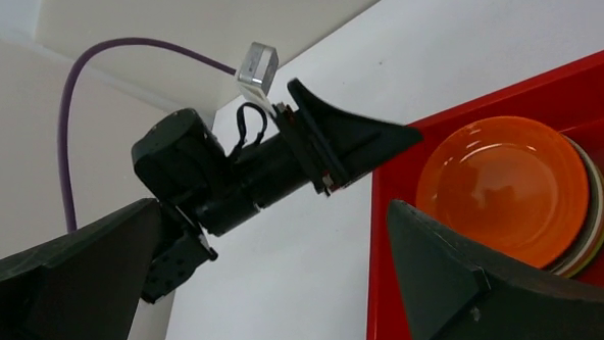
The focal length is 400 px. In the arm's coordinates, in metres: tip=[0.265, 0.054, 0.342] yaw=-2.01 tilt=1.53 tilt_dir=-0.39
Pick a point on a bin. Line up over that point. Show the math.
Bin: at (390, 324)
Going straight down, the gripper lands at: (593, 338)
Error right in the picture ≈ -0.143 m
Error up in the picture ≈ 0.026 m
Picture right, in the arm's axes = (cos(yaw), sin(yaw)) = (cos(-2.01), sin(-2.01)) = (-0.425, -0.905)
Picture up, in the arm's axes = (-sin(yaw), cos(yaw)) = (0.905, -0.425)
Move = error right × picture right + error up × picture up = -0.143 × (-0.425, -0.905) + 0.026 × (0.905, -0.425) = (0.084, 0.118) m
Goal = tip + move = (0.265, 0.054) + (0.084, 0.118) = (0.349, 0.172) m
Distance to move = √(0.084² + 0.118²) = 0.145 m
Lined up to begin with (within 0.02 m)? 0.145 ≥ 0.02, so no
